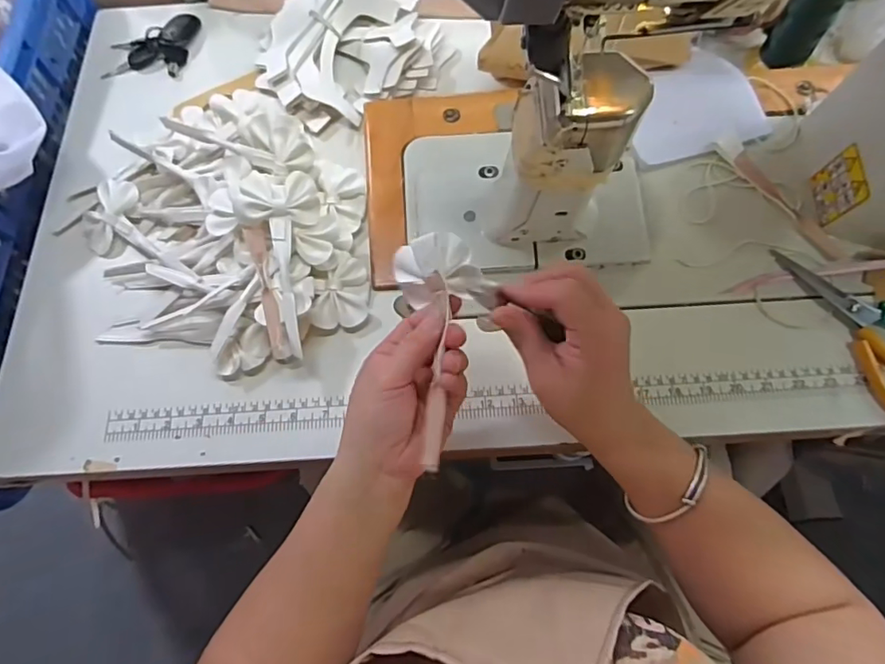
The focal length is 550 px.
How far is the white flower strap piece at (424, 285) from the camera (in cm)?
36.3
